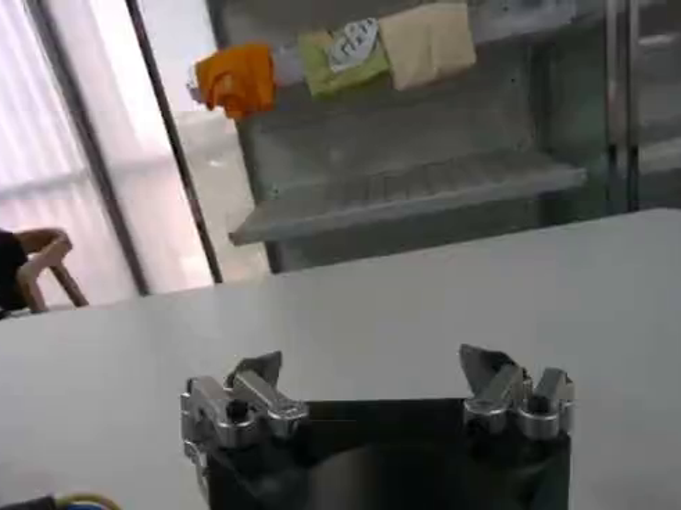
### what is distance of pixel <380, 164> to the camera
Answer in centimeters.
About 149.5 centimeters.

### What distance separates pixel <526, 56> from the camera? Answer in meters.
About 1.339 meters.

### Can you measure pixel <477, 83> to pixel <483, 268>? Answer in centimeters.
I'd say 104.3 centimeters.

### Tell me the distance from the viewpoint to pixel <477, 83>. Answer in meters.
About 1.385 meters.

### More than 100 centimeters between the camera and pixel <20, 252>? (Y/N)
Y

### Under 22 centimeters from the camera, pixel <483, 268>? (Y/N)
N

